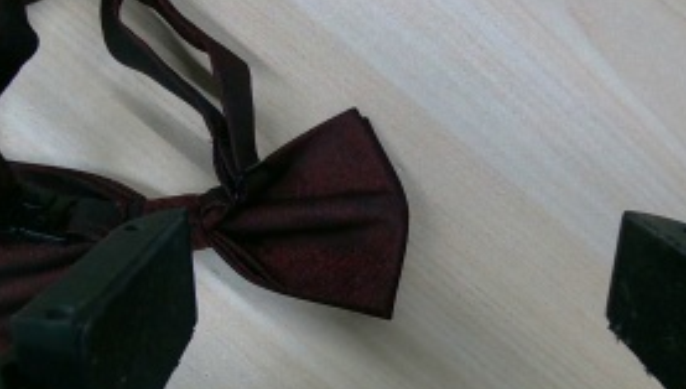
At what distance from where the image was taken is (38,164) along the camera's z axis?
0.157 m

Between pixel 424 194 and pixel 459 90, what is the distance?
3.3 cm

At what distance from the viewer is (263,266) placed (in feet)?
0.507

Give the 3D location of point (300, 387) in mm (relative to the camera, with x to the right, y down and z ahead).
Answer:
(-12, 57, 158)

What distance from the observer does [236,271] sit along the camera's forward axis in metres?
0.157

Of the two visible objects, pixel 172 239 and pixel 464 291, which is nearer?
pixel 172 239

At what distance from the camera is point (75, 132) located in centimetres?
15.9

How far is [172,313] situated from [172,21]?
4.03 inches

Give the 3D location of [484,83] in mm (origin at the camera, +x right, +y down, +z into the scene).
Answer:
(43, -34, 163)

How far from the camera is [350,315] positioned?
159 mm

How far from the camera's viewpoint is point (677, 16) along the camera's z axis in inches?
6.51

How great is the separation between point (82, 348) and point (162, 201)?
9.9 cm

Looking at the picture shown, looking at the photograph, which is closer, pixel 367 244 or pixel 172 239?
pixel 172 239

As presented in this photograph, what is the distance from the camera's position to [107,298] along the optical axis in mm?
69

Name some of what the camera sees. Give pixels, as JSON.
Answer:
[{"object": "bow tie", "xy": [310, 216]}]

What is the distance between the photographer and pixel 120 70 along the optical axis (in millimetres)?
160

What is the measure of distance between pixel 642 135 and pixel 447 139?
6.1 cm
